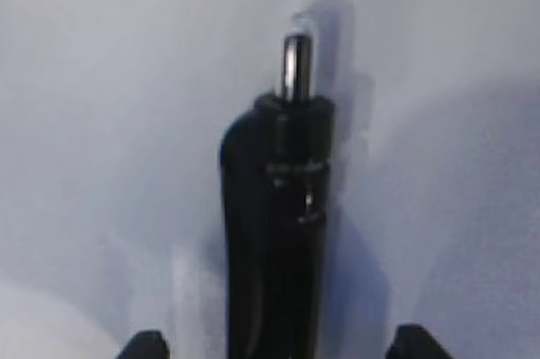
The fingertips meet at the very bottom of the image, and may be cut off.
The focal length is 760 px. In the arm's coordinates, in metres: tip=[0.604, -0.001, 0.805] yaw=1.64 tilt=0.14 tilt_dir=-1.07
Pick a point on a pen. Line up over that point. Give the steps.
Pen: pixel (278, 314)
Where the gripper would land: (271, 350)
Error right in the picture ≈ 0.002 m
Error up in the picture ≈ 0.009 m
Picture right, in the arm's axes = (cos(yaw), sin(yaw)) = (cos(1.64), sin(1.64)) = (-0.069, 0.998)
Picture up, in the arm's axes = (-sin(yaw), cos(yaw)) = (-0.998, -0.069)
Move = error right · picture right + error up · picture up = 0.002 · (-0.069, 0.998) + 0.009 · (-0.998, -0.069) = (-0.009, 0.001) m
New position = tip + move = (0.604, -0.001) + (-0.009, 0.001) = (0.595, 0.000) m
Length of the move = √((-0.009)² + 0.001²) = 0.009 m
Lined up before the move (within 0.02 m)? 0.009 < 0.02, so yes
